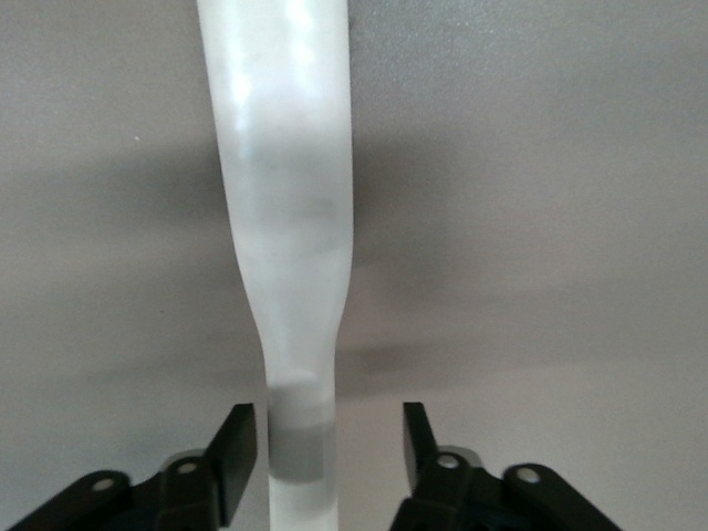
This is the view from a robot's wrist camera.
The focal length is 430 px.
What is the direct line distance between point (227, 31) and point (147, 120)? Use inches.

2.4 in

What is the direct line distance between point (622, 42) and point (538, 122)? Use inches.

1.4 in

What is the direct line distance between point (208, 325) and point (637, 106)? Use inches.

7.7 in

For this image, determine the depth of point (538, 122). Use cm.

Looks like 16.0 cm.

